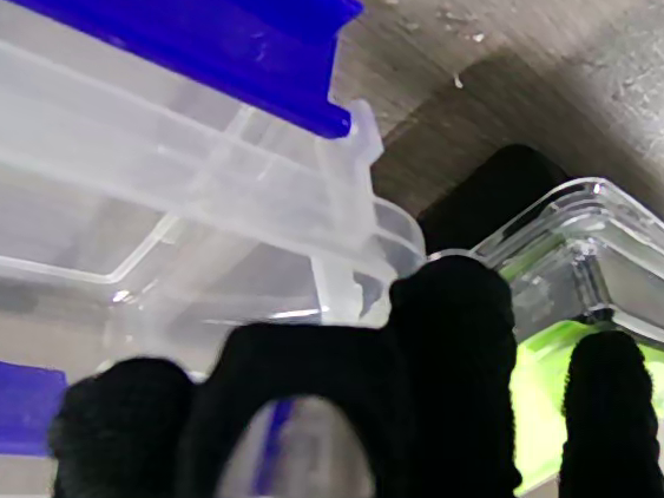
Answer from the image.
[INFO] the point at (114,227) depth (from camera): 18.1 cm
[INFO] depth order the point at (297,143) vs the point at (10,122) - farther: the point at (297,143)
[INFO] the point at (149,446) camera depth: 7.5 cm
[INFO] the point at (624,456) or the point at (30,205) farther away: the point at (30,205)
